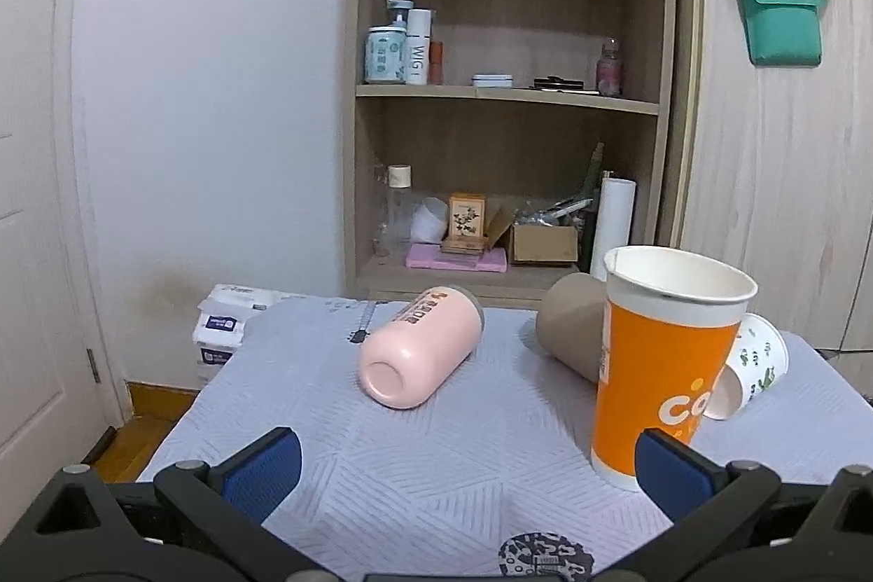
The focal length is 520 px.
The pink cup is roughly 61 mm across.
